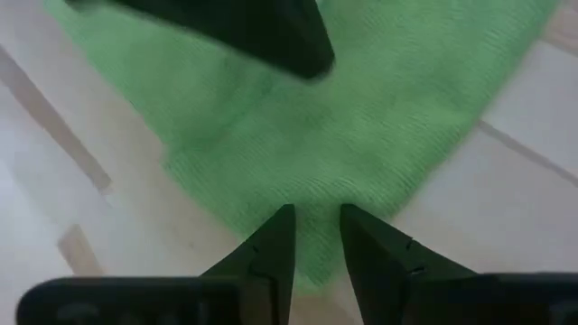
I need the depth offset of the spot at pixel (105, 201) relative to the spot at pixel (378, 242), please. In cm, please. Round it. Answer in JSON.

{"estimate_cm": 8}

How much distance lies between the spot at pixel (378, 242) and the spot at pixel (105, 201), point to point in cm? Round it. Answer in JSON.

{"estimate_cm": 14}

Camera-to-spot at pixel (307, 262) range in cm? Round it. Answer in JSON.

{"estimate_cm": 12}

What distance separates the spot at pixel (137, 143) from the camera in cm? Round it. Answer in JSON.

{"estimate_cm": 16}

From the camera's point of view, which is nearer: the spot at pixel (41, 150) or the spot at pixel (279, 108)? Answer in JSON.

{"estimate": "spot at pixel (279, 108)"}

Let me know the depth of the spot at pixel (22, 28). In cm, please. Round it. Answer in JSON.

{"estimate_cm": 20}

